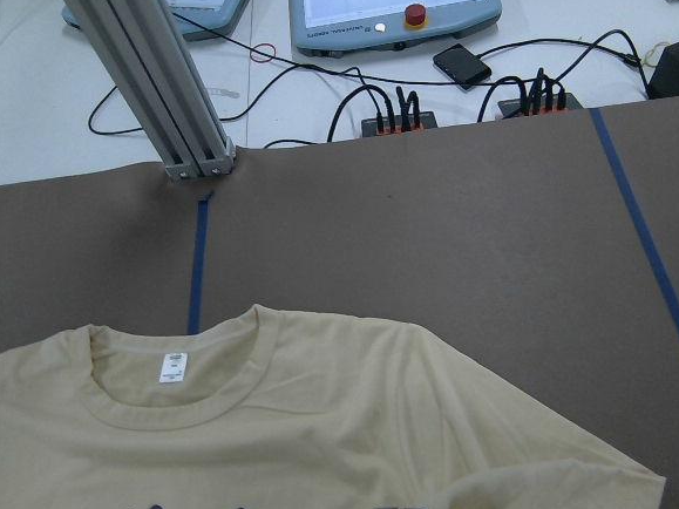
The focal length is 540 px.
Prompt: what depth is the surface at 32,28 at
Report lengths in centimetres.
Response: 92.3 centimeters.

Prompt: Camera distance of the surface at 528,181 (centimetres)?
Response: 50.7 centimeters.

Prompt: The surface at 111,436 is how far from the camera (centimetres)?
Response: 43.5 centimeters.

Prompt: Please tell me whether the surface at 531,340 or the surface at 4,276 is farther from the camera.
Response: The surface at 4,276.

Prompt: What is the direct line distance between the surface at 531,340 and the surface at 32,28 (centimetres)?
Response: 94.8 centimeters.

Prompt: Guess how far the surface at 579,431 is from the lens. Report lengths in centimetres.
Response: 38.9 centimeters.

